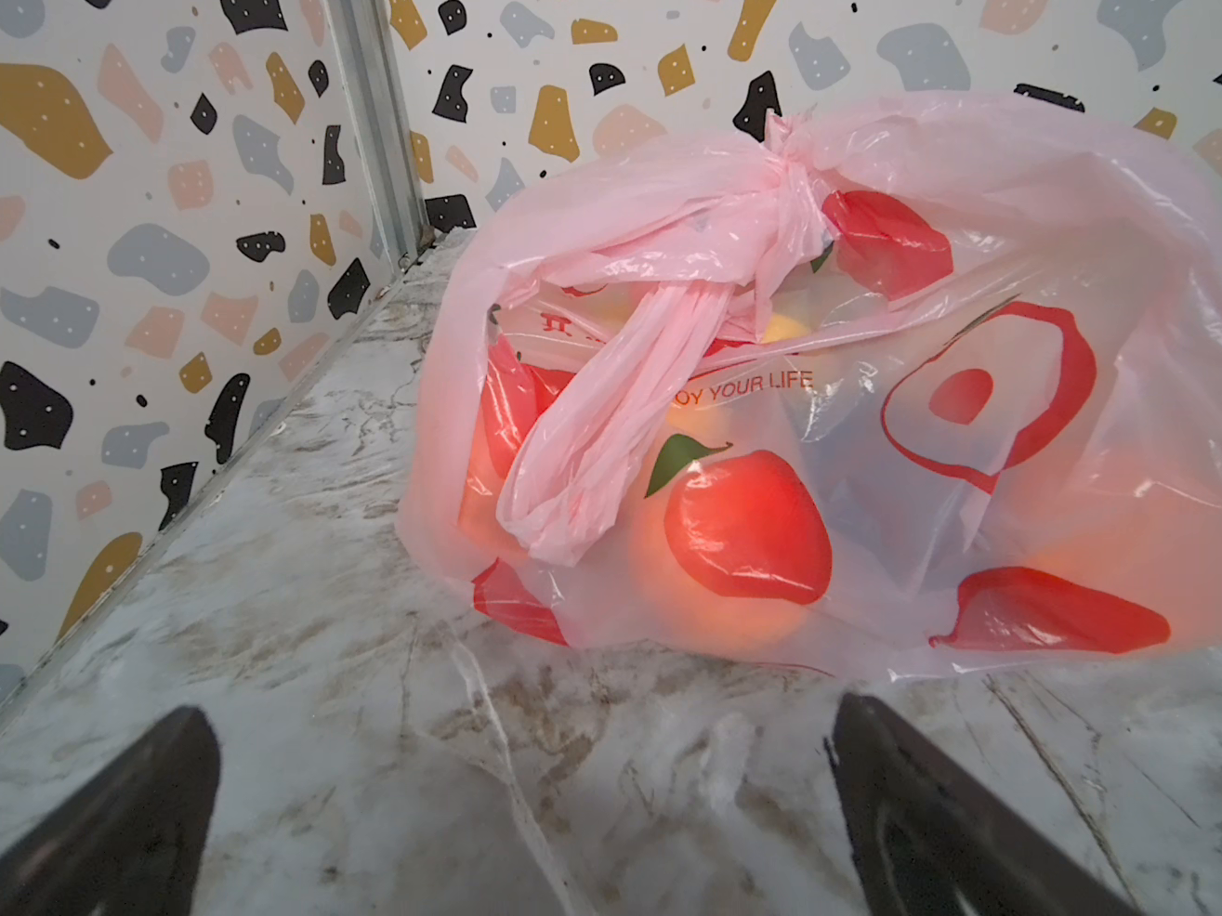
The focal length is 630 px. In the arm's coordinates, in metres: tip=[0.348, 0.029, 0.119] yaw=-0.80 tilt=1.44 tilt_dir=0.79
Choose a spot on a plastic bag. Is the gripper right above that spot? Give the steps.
Plastic bag: pixel (1048, 429)
Going straight down, the gripper lands: below the picture
Offset right in the picture ≈ 0.151 m
Offset up in the picture ≈ 0.095 m
Picture right, in the arm's axes = (cos(yaw), sin(yaw)) = (cos(-0.80), sin(-0.80)) = (0.697, -0.717)
Picture up, in the arm's axes = (-sin(yaw), cos(yaw)) = (0.717, 0.697)
Move = offset right · picture right + offset up · picture up = 0.151 · (0.697, -0.717) + 0.095 · (0.717, 0.697) = (0.173, -0.042) m
Goal = tip + move = (0.348, 0.029) + (0.173, -0.042) = (0.521, -0.013) m
Length of the move = √(0.173² + (-0.042)²) = 0.178 m
Lined up (within 0.02 m)? 0.178 ≥ 0.02, so no
